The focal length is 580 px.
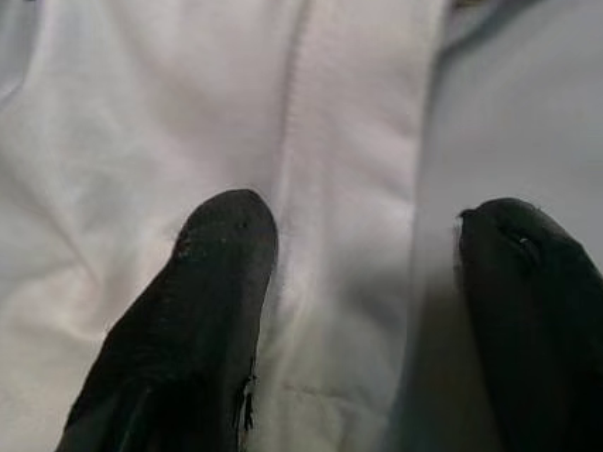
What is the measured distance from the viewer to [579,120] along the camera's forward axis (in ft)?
0.384

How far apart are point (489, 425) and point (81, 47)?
11.1cm

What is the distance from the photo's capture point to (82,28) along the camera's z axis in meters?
0.127

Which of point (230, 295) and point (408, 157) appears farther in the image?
point (408, 157)

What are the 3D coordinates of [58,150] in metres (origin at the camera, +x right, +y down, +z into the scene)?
(-0.050, -0.015, 0.118)

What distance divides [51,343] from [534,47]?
0.120 metres

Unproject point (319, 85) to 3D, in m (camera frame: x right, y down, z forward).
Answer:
(0.003, -0.027, 0.109)

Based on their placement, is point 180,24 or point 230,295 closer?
point 230,295

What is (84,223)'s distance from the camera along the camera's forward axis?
11.4 cm

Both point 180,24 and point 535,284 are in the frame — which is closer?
point 535,284

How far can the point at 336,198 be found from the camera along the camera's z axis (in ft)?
0.346

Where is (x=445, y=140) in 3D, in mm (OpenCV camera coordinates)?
(29, -17, 115)

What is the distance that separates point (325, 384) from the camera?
0.090m

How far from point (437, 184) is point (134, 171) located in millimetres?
61

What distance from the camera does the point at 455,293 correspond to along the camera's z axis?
0.337 ft

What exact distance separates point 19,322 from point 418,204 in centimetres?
7.6

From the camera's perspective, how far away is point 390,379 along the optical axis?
0.299 feet

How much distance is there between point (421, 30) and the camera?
11.0 cm

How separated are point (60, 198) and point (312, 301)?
0.181 feet

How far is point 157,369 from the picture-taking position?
6.2 cm

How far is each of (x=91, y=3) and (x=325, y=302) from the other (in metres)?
0.088
